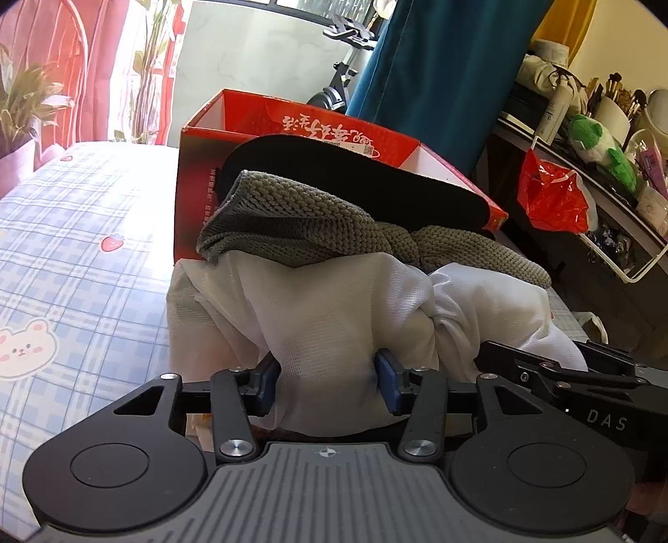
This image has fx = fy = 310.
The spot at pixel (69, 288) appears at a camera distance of 8 inches.
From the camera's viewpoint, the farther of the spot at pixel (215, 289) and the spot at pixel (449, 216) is the spot at pixel (449, 216).
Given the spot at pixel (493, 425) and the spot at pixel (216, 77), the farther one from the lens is the spot at pixel (216, 77).
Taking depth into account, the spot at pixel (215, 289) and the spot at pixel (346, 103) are 65 inches apart.
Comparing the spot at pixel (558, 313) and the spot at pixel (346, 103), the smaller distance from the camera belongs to the spot at pixel (558, 313).
